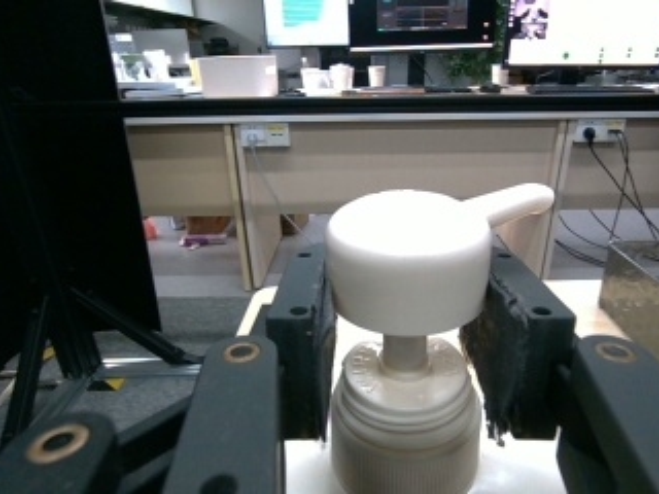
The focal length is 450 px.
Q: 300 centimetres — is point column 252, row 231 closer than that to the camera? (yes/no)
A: Yes
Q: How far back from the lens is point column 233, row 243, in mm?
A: Around 2352 millimetres
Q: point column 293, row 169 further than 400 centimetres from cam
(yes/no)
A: No
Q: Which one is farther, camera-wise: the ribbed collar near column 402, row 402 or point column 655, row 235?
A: Point column 655, row 235
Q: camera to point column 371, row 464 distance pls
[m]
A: Around 0.084 metres
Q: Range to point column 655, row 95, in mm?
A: Around 1060 millimetres
